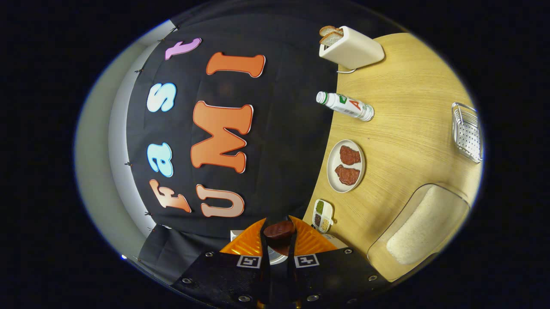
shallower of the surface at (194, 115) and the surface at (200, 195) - the surface at (194, 115)
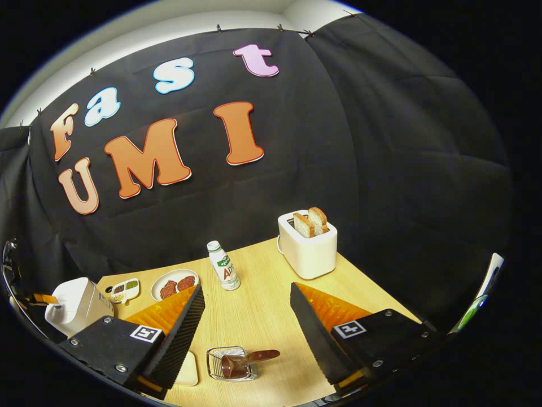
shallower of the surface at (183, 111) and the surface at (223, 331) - the surface at (223, 331)
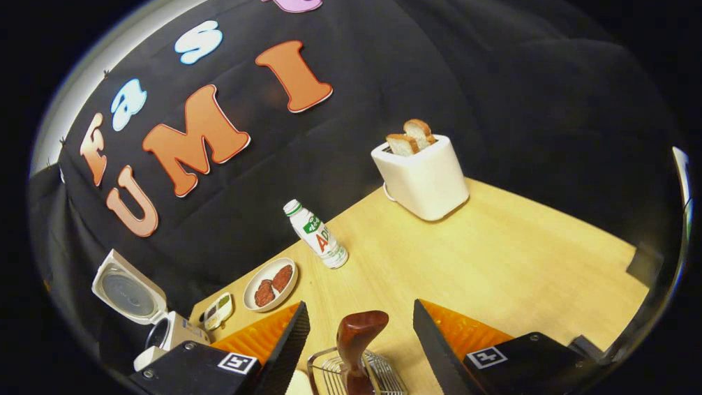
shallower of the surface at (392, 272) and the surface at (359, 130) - the surface at (392, 272)
